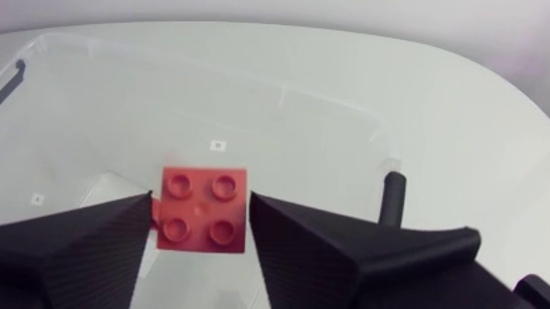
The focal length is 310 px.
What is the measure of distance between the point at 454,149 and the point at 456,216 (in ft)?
0.34

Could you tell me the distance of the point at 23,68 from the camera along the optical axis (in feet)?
0.58

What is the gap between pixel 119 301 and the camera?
3.26 inches

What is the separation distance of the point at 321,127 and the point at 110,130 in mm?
273

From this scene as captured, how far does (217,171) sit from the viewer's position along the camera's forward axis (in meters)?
0.12

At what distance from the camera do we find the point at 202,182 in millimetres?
122

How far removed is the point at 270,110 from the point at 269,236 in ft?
0.99

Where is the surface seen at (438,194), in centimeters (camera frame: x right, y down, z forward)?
(21.0, 5.5, 34.6)

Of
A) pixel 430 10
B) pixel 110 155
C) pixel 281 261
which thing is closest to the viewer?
pixel 281 261

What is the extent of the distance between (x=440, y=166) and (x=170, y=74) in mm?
406

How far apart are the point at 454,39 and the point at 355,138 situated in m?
0.38

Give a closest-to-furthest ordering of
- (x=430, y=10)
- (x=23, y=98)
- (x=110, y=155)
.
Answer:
(x=110, y=155)
(x=23, y=98)
(x=430, y=10)

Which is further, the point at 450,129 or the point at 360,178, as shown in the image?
the point at 450,129

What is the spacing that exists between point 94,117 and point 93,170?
0.294 feet

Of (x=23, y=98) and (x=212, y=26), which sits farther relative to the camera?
(x=212, y=26)

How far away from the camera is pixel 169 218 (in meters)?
0.12

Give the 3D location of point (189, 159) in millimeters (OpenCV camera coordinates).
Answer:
(-98, 7, 340)

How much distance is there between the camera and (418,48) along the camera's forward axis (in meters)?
0.52

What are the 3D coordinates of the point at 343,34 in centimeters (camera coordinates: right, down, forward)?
(13.1, -21.0, 51.1)

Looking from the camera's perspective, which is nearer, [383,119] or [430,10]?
[383,119]

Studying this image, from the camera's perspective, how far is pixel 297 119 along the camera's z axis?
390 millimetres

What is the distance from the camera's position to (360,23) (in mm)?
519

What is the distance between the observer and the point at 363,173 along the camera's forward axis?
0.35 meters
